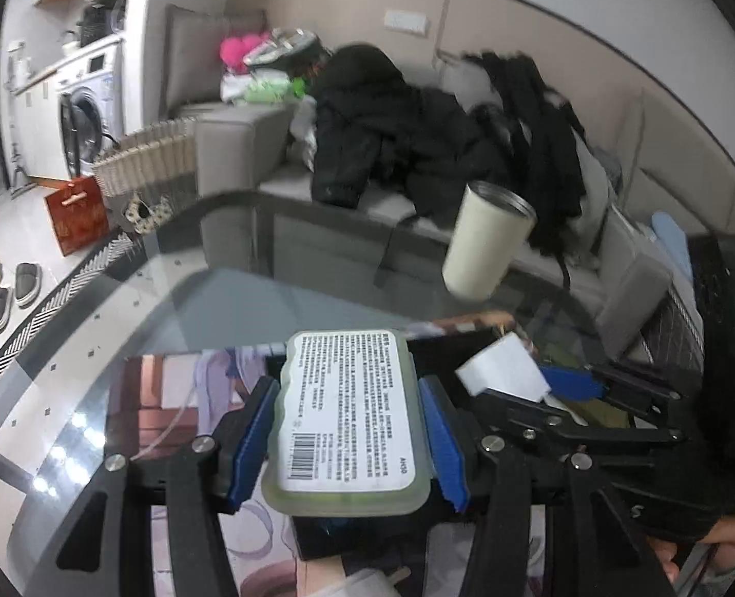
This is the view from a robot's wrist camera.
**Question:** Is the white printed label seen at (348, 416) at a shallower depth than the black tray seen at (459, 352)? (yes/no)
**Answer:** yes

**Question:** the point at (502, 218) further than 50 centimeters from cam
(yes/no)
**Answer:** no

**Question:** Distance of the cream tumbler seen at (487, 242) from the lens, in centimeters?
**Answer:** It's about 31.3 centimeters away.

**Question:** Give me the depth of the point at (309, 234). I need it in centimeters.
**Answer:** 44.4 centimeters, roughly.

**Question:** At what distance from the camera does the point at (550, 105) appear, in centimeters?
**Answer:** Close to 63.1 centimeters.

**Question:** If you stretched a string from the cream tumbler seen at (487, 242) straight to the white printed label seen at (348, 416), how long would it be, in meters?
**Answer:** Close to 0.270 meters.

